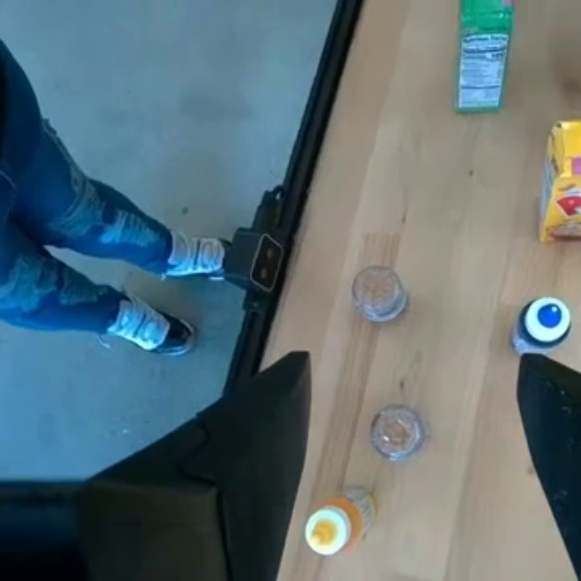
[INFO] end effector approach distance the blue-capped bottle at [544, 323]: 211 mm
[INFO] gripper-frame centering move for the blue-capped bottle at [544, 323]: right 101 mm, down 84 mm
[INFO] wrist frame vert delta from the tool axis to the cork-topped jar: down 173 mm
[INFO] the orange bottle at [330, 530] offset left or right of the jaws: left 36 mm
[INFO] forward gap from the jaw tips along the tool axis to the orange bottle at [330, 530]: 158 mm
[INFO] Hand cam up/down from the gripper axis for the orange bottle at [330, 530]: down
